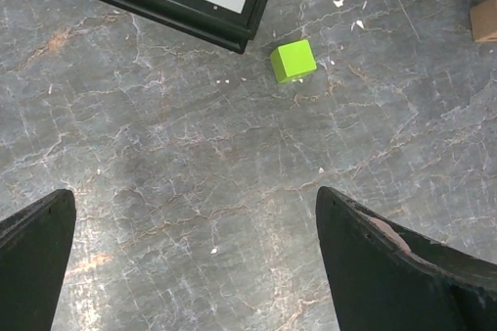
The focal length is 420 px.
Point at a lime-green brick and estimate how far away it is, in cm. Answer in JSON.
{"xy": [292, 58], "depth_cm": 31.9}
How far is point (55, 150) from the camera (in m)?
0.32
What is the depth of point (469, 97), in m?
0.36
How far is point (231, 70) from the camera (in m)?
0.34
